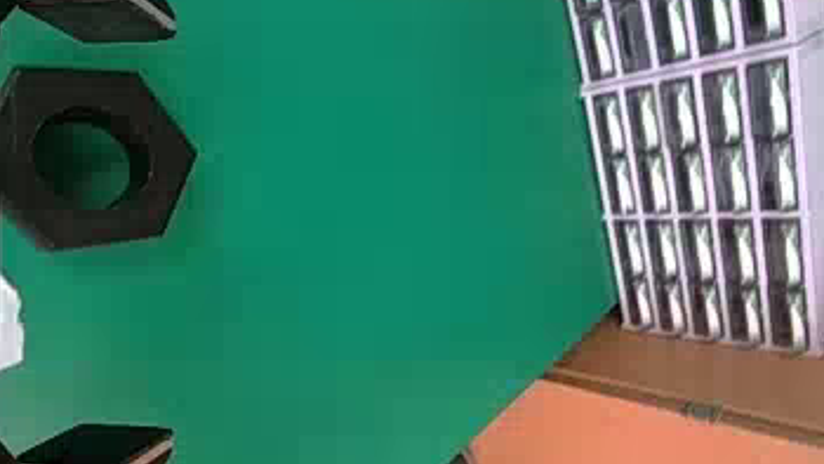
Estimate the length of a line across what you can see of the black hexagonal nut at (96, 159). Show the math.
Real size ≈ 8.6 cm
Edge pixels: (96, 71), (96, 243)
Size in the image = 243 − 71 = 172 px
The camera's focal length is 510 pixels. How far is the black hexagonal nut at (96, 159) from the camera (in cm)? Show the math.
Depth = focal length × real size ÷ size in the image = 510 × 8.6 ÷ 172 = 25.5 cm
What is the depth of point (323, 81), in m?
0.392
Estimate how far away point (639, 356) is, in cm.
63.4
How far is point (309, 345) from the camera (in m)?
0.379
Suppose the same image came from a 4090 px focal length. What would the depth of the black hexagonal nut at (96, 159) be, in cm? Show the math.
Depth = focal length × real size ÷ size in the image = 4090 × 8.6 ÷ 172 = 204.5 cm
